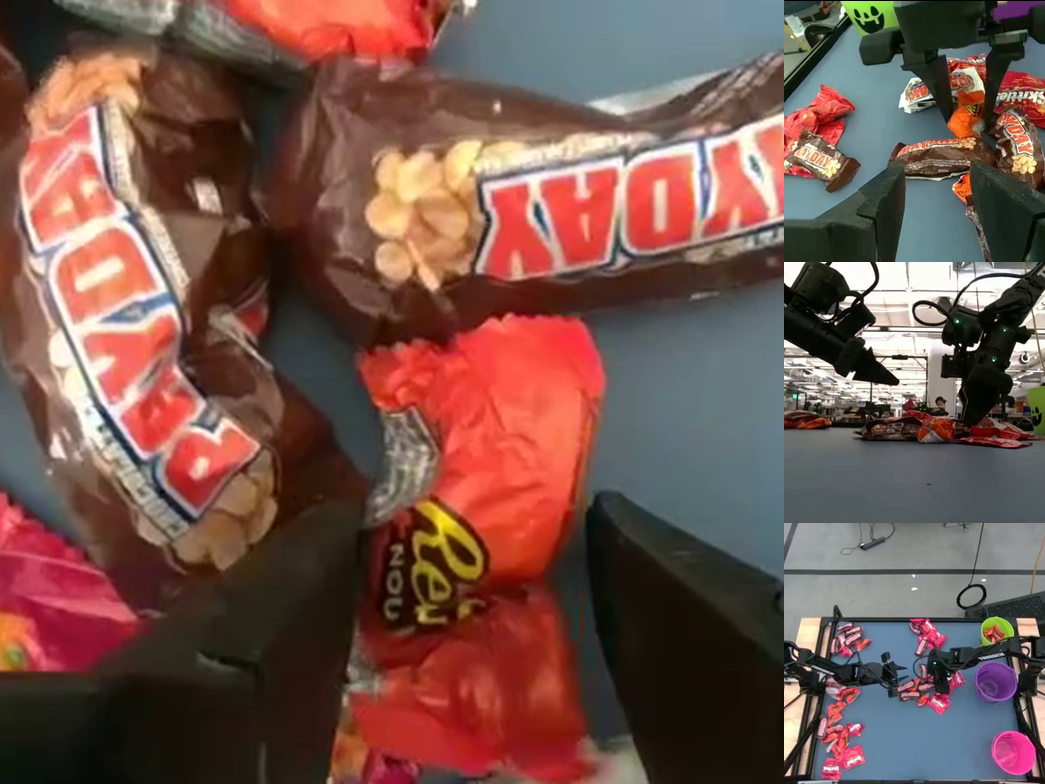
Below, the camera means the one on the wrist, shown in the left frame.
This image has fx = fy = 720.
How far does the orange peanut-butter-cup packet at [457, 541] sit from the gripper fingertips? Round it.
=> Around 2 cm.
